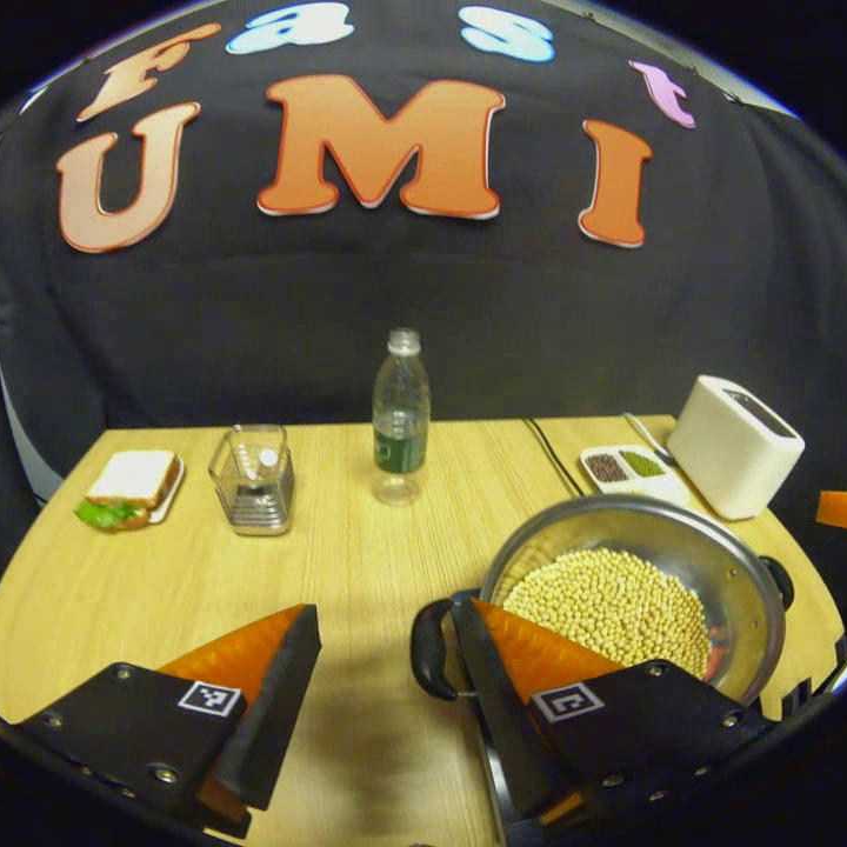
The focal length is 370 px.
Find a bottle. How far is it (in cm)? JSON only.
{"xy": [404, 392], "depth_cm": 37.8}
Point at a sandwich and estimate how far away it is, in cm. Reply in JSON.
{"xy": [137, 480], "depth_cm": 40.4}
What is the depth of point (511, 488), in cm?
47.7
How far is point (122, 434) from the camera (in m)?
0.568
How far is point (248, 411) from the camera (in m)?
0.692
